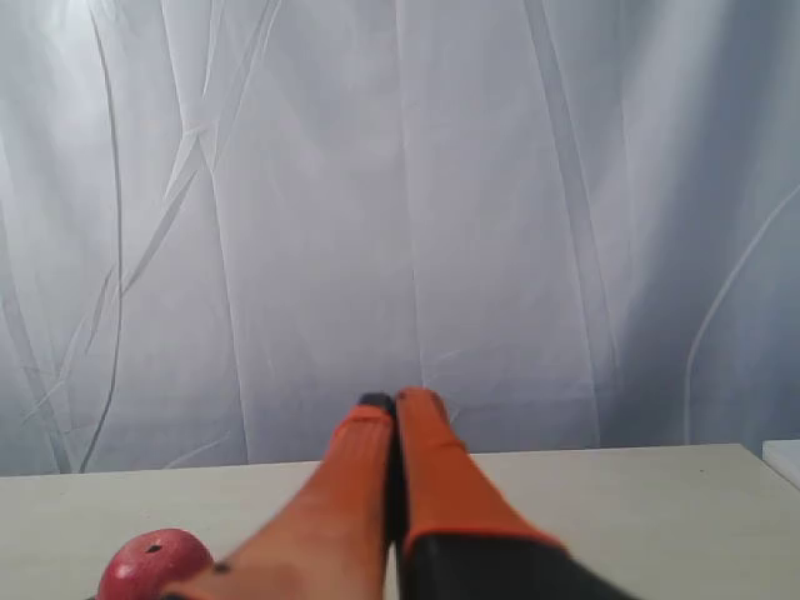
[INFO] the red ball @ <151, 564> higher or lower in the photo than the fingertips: lower
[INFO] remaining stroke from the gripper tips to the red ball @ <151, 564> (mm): 230
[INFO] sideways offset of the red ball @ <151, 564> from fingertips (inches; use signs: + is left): 6.5
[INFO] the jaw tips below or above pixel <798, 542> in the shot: above
